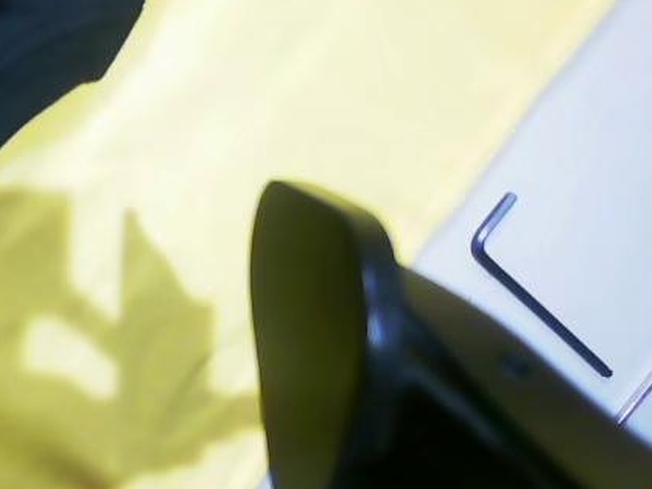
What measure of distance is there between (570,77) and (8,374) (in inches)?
9.22

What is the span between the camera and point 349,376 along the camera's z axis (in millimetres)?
88

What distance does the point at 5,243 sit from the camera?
25.5cm

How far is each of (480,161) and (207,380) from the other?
5.07 inches

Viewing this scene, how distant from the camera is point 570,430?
7.6 cm

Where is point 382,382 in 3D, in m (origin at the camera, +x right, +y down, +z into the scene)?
(0.005, 0.013, 0.086)

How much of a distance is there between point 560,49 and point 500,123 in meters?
0.034

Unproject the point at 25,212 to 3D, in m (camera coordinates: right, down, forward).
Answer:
(-0.093, -0.010, 0.256)

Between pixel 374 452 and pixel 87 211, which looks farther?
pixel 87 211

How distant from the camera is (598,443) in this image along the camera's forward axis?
7.5 centimetres

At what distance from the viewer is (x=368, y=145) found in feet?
1.040

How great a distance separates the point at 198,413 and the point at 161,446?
0.73 inches

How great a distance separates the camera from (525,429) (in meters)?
0.075

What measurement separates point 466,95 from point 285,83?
0.073 metres

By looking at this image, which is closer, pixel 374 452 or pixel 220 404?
pixel 374 452

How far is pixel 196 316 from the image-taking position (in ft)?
0.993

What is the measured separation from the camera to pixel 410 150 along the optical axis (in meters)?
0.327

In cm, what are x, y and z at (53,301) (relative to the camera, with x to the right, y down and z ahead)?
(-8.9, 1.9, 27.1)

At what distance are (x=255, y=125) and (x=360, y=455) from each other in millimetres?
211

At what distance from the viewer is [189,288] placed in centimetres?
29.7
